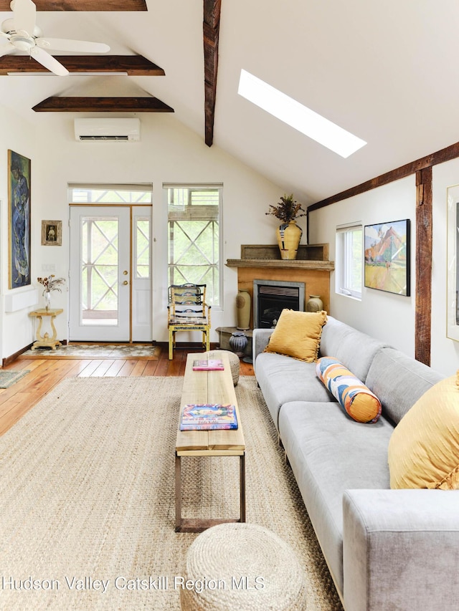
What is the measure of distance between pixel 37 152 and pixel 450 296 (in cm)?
546

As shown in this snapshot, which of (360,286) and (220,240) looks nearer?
(360,286)

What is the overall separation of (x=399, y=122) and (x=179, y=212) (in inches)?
148

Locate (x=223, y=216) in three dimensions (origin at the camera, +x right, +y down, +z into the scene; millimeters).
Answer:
(-83, -1216, 5824)

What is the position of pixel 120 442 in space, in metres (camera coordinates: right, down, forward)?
(-0.75, 0.94, 2.91)

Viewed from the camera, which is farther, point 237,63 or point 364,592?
point 237,63

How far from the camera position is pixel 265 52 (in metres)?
2.67

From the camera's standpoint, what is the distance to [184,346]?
5902 millimetres

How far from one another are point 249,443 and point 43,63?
10.1 ft

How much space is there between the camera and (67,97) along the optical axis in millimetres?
5301

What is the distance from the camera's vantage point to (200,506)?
219 centimetres

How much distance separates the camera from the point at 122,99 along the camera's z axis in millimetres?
5242

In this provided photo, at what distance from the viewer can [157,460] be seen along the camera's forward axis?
2.67 m

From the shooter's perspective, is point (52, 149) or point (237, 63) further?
point (52, 149)

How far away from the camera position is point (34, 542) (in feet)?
6.21

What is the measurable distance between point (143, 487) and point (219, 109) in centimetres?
350

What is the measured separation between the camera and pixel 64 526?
2.02 meters

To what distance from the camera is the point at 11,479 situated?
242cm

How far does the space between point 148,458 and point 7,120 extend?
4279 millimetres

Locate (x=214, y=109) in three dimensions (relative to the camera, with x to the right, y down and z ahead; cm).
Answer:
(-15, -196, 427)

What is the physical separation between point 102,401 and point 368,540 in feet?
9.75

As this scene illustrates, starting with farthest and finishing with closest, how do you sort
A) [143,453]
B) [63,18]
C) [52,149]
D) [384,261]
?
[52,149]
[63,18]
[384,261]
[143,453]

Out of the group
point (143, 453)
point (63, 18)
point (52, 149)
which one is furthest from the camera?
point (52, 149)
